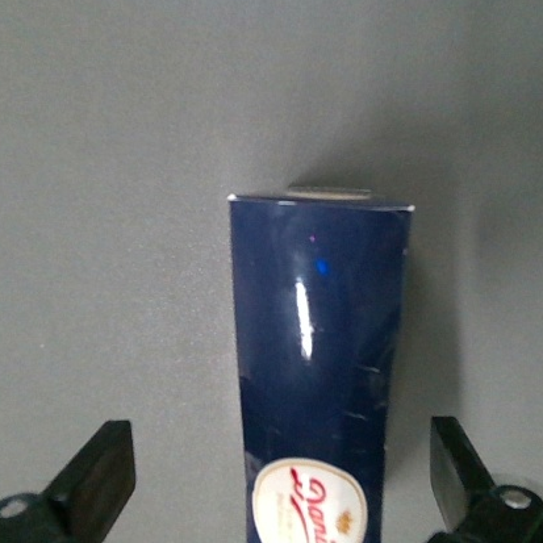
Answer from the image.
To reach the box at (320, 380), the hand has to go right.
